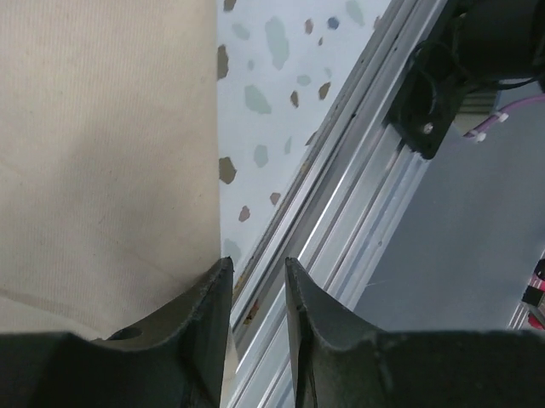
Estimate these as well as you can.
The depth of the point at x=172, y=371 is 0.057 m.
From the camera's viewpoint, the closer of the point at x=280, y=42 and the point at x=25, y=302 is the point at x=25, y=302.
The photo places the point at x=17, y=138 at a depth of 0.128 m.
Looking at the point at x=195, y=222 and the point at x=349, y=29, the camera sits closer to the point at x=195, y=222.
